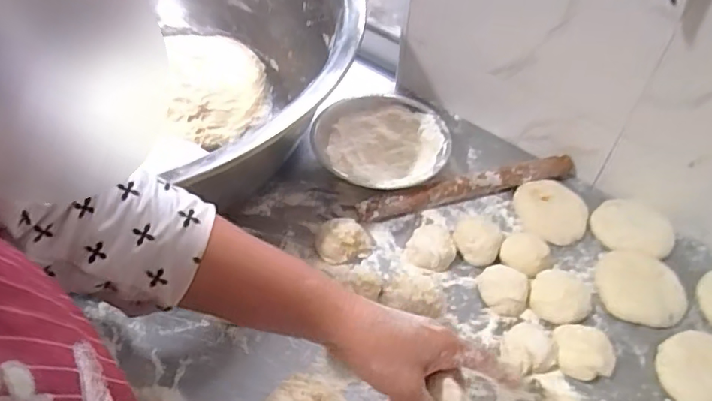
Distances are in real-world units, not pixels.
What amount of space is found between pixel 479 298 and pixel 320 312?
29.6 cm

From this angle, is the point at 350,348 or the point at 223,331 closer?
the point at 350,348

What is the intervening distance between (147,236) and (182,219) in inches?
0.95

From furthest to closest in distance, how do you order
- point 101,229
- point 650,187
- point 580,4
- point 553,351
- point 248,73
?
point 248,73 → point 650,187 → point 580,4 → point 553,351 → point 101,229

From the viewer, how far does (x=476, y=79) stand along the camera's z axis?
74.5 centimetres

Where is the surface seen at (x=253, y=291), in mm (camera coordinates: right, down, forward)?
(-69, 61, 366)

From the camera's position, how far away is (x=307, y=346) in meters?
0.553

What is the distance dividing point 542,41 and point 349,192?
0.977ft

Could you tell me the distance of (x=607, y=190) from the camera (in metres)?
0.712

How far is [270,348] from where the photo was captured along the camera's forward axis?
0.552 meters

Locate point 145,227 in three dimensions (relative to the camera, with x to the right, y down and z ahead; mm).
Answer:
(-134, 17, 348)

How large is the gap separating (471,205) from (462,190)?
2.5cm

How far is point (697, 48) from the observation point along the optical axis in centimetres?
55.4

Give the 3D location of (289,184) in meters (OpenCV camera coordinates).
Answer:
(-0.086, -0.021, 0.703)

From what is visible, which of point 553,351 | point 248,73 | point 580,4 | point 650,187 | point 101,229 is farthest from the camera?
point 248,73

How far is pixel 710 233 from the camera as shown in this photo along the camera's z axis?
65.7 cm

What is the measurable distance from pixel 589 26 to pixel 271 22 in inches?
18.73

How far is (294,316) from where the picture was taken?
368 mm

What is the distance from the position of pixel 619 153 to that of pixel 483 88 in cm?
19.2

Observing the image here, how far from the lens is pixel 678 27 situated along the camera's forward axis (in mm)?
553

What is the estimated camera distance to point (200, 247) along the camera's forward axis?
0.357 metres

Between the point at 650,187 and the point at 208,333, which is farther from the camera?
the point at 650,187

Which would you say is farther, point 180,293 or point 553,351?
point 553,351
